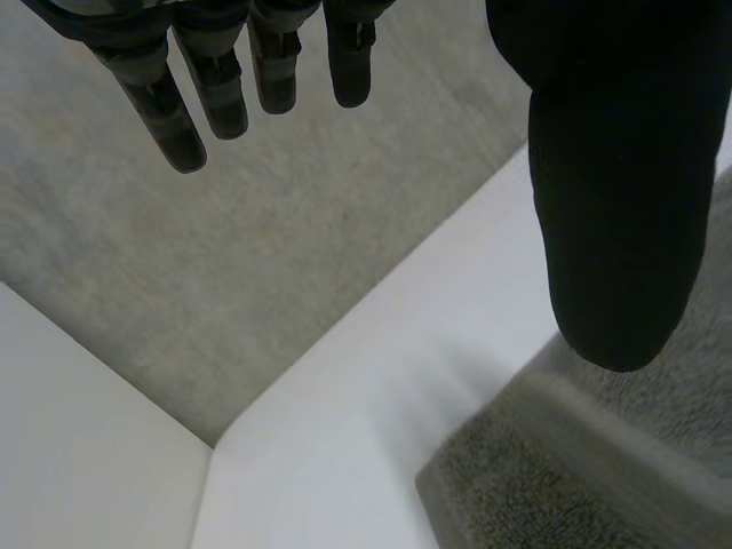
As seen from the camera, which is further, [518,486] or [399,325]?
[399,325]

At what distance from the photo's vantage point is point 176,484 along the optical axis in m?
0.508

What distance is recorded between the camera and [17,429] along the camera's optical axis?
40.1 cm

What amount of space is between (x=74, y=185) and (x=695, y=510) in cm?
63.9

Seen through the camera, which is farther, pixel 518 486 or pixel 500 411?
pixel 500 411

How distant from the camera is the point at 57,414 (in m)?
0.449

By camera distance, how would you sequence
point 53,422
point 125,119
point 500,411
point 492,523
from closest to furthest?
point 492,523 < point 500,411 < point 53,422 < point 125,119

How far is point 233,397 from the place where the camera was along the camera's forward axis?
2.077 ft

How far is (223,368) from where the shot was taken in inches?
24.50

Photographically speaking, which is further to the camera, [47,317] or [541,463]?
[47,317]

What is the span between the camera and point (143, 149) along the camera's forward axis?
54.6cm

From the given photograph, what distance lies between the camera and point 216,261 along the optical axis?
0.592m

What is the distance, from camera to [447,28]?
1.936 feet

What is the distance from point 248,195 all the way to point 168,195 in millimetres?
98

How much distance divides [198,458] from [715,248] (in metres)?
0.587

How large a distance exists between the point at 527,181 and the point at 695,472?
1.334 feet

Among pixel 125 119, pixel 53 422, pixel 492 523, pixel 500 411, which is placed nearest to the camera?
pixel 492 523

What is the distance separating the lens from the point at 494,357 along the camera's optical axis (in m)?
0.338

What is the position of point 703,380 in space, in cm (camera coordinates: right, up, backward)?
(16.4, -5.0, -21.6)

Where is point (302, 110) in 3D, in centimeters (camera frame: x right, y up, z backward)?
(-8.3, 21.5, -57.4)

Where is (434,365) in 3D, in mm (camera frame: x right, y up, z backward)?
(58, -75, -387)

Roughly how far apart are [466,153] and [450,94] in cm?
8.3

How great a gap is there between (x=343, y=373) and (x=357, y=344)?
0.143 ft
